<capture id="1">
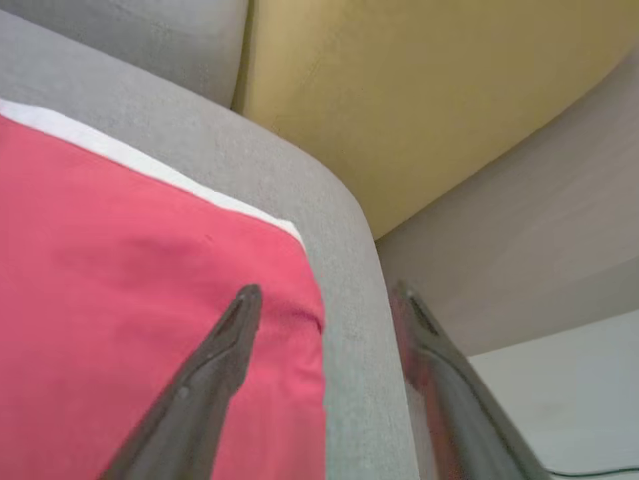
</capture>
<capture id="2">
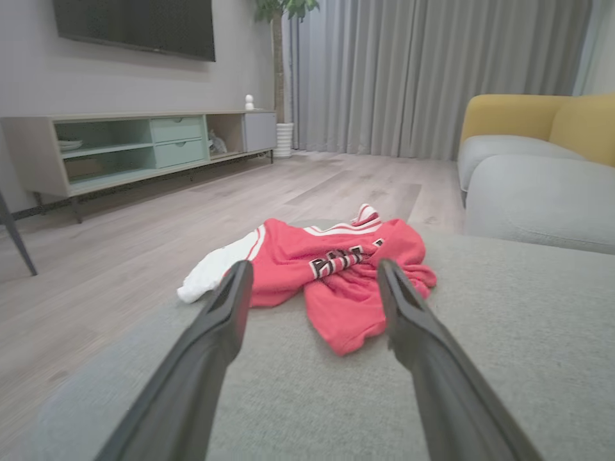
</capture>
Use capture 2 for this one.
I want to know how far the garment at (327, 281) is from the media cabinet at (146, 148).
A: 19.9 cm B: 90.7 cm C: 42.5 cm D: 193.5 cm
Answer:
D
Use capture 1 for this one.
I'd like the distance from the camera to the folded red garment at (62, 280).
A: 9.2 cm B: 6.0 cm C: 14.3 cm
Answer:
C
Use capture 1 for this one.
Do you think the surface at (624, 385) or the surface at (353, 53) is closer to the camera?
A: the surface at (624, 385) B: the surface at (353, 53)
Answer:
B
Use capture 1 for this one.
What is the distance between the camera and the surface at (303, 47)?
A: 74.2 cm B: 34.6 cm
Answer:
B
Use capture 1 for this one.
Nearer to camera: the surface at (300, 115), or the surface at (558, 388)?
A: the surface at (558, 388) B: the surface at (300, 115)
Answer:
B
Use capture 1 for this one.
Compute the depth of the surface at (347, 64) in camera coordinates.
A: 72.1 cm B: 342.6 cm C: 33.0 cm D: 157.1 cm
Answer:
C
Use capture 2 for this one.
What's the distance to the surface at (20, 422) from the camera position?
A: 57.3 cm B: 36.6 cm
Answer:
A
